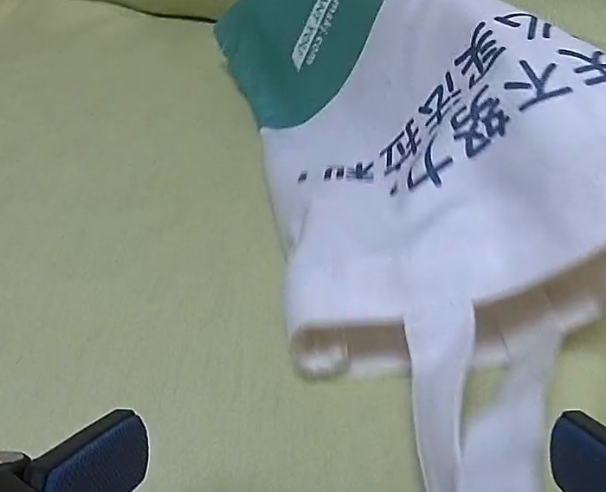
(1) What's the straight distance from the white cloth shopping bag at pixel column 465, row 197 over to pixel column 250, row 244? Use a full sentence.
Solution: The segment joining the white cloth shopping bag at pixel column 465, row 197 and pixel column 250, row 244 has a length of 13.9cm.
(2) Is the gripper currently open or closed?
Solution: The gripper is open.
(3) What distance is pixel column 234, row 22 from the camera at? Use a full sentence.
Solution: The distance from the camera to pixel column 234, row 22 is 50.7cm.
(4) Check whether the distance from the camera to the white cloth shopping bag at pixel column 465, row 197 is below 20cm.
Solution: Nope
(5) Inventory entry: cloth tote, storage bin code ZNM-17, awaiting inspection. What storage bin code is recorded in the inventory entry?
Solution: The recorded storage bin code is ZNM-17.
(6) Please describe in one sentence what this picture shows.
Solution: A white cloth bag with dark printed characters and a green printed area lies on a yellowish-green fabric surface, with the dark tips of a gripper visible at the lower edge.
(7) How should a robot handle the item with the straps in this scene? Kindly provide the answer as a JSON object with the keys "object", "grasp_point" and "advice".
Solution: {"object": "cloth bag", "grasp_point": "the handles", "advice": "Pinch the handles securely and lift slowly, as the soft fabric will change shape when raised."}
